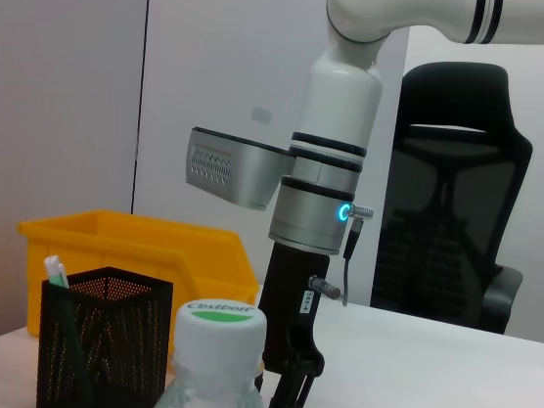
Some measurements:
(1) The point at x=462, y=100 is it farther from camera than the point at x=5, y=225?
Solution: yes
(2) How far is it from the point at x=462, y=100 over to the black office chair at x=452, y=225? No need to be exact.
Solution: around 0.36 m
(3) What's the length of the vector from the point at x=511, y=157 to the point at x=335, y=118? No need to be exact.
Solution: around 1.39 m
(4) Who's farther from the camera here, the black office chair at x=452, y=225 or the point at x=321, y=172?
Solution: the black office chair at x=452, y=225
